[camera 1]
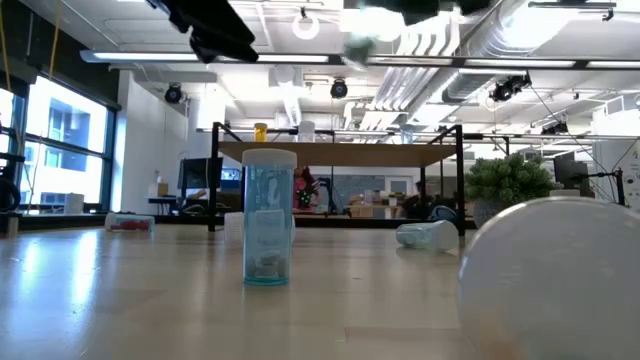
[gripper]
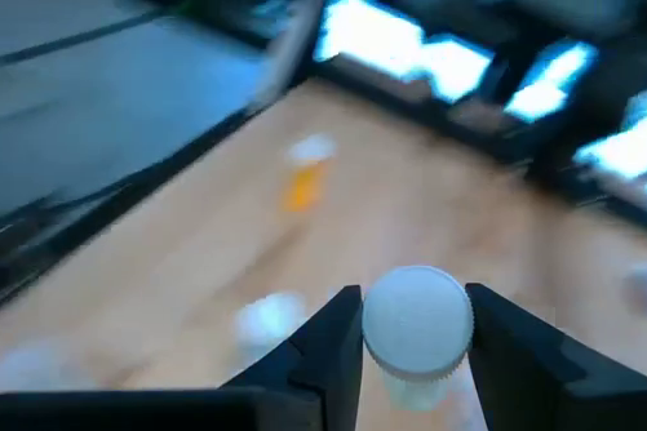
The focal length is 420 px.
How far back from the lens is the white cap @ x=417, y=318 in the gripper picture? roughly 0.091 m
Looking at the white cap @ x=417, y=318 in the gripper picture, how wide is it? roughly 0.024 m
